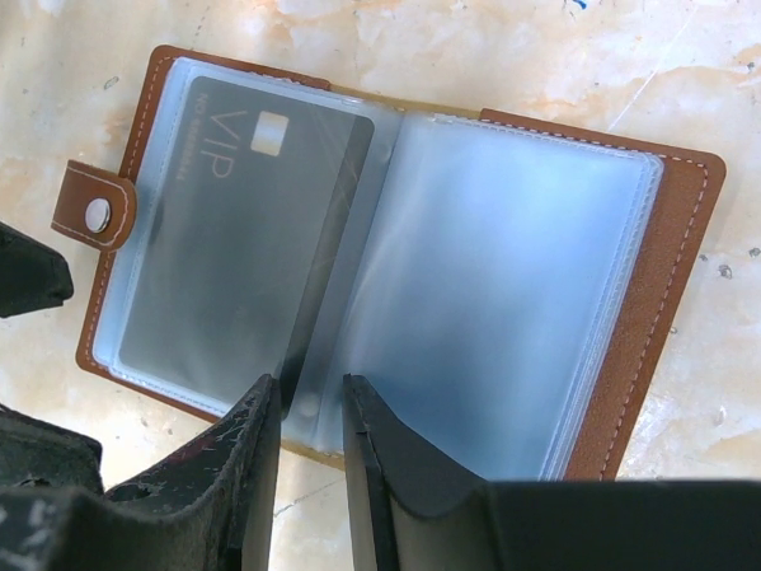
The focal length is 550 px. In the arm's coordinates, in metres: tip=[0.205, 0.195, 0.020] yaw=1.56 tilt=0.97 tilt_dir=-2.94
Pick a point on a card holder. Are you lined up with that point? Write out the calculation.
Card holder: pixel (374, 238)
Going straight down, the gripper lands at: (316, 384)
Error right in the image ≈ 0.017 m
Error up in the image ≈ 0.039 m
Image right, in the arm's axes = (cos(yaw), sin(yaw)) = (cos(1.56), sin(1.56)) = (0.011, 1.000)
Image up, in the arm's axes = (-sin(yaw), cos(yaw)) = (-1.000, 0.011)
Move = error right * image right + error up * image up = 0.017 * (0.011, 1.000) + 0.039 * (-1.000, 0.011) = (-0.039, 0.017) m
New position = tip + move = (0.205, 0.195) + (-0.039, 0.017) = (0.166, 0.212) m
Length of the move = sqrt((-0.039)^2 + 0.017^2) = 0.043 m
Lined up (within 0.02 m)? 0.043 >= 0.02, so no
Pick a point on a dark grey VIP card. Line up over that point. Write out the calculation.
Dark grey VIP card: pixel (269, 151)
Going straight down, the gripper lands at: (316, 384)
Error right in the image ≈ -0.012 m
Error up in the image ≈ 0.063 m
Image right, in the arm's axes = (cos(yaw), sin(yaw)) = (cos(1.56), sin(1.56)) = (0.011, 1.000)
Image up, in the arm's axes = (-sin(yaw), cos(yaw)) = (-1.000, 0.011)
Move = error right * image right + error up * image up = -0.012 * (0.011, 1.000) + 0.063 * (-1.000, 0.011) = (-0.063, -0.011) m
New position = tip + move = (0.205, 0.195) + (-0.063, -0.011) = (0.142, 0.184) m
Length of the move = sqrt((-0.063)^2 + (-0.011)^2) = 0.064 m
Already lined up (within 0.02 m)? 0.064 >= 0.02, so no
